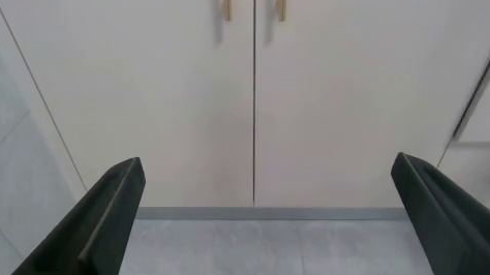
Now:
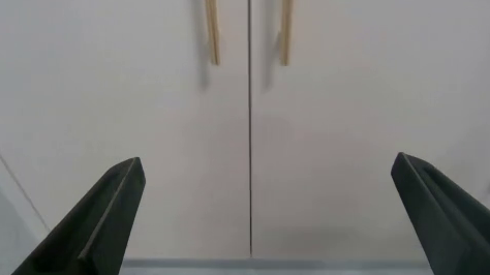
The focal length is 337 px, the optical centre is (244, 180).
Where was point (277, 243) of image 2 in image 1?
[276, 190]
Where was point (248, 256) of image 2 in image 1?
[251, 204]
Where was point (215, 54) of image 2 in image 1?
[228, 12]
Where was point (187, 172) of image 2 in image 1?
[202, 119]
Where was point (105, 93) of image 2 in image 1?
[139, 47]
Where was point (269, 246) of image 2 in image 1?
[269, 193]
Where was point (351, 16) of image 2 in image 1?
out of view
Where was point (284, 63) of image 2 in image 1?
[282, 18]
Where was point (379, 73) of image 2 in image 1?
[357, 30]
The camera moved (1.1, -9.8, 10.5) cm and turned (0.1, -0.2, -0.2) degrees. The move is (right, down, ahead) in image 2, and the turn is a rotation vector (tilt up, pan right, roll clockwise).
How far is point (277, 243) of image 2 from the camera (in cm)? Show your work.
Same point in image 1: (276, 190)
Lens distortion: small
With the camera's turn undone = (276, 190) rotated by (-0.1, 0.2, 0.2) degrees = (277, 191)
Parallax in y = 191 - 243 = -52 px
Pixels from centre = 191 - 180 = 11 px
Depth = (focal length * move down - pixels from centre * move ahead) / parallax = (337 * (-9.8) - 11 * 10.5) / (-52) = (-3302.6 - 115.5) / (-52) = -3418.1 / (-52) = 65.7 cm
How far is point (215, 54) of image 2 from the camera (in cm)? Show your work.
Same point in image 1: (228, 12)
Lens distortion: small
With the camera's turn undone = (228, 12) rotated by (-0.1, 0.2, 0.2) degrees = (230, 13)
Parallax in y = 13 - 54 = -41 px
Pixels from centre = 13 - 180 = -167 px
Depth = (focal length * move down - pixels from centre * move ahead) / parallax = (337 * (-9.8) - (-167) * 10.5) / (-41) = (-3302.6 - (-1753.5)) / (-41) = -1549.1 / (-41) = 37.8 cm
